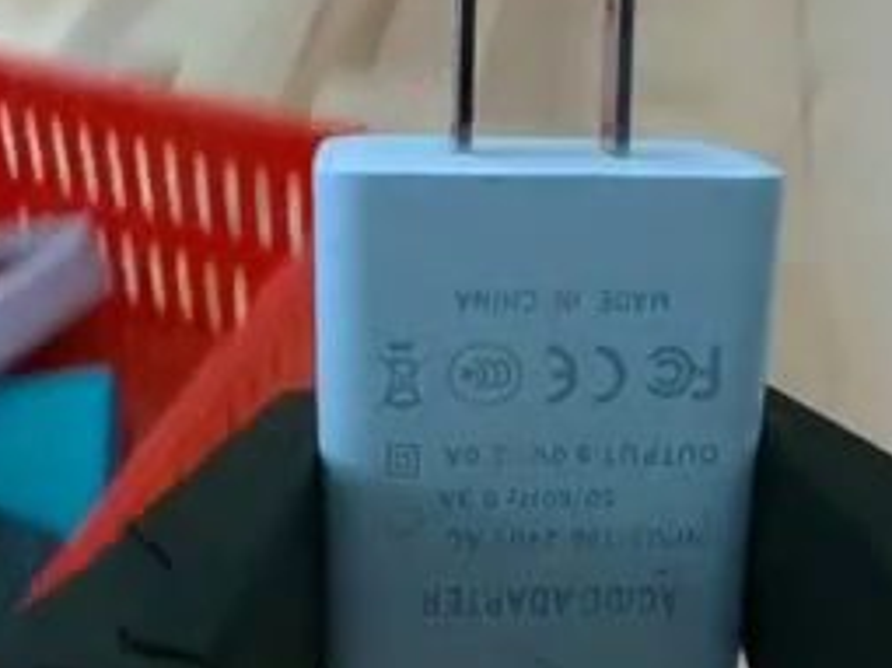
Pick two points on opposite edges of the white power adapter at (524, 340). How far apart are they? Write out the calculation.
Actual size ≈ 3.4 cm
Endpoints: (320, 340), (764, 340)
Apparent size = 764 - 320 = 444 px
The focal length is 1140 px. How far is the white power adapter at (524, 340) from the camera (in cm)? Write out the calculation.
Distance = focal length × actual size / apparent size = 1140 × 3.4 / 444 = 8.7 cm
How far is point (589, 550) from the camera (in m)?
0.087
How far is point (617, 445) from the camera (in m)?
0.086
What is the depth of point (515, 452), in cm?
8.6
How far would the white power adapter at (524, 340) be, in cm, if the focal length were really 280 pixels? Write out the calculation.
Distance = focal length × actual size / apparent size = 280 × 3.4 / 444 = 2.1 cm
